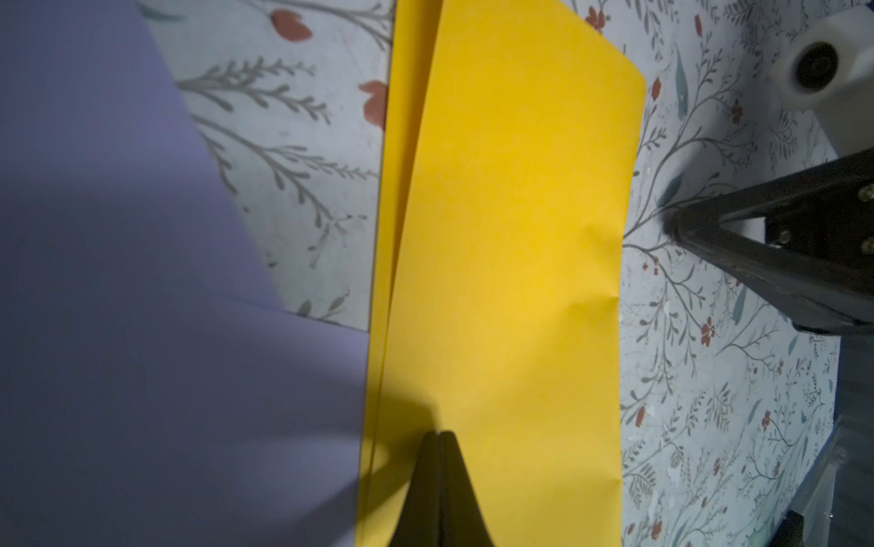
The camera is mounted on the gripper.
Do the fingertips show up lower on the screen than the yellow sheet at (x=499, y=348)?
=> yep
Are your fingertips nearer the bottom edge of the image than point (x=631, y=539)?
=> nope
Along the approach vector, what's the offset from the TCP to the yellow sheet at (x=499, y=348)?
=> ~0.021 meters
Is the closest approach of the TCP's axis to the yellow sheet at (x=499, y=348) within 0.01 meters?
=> nope
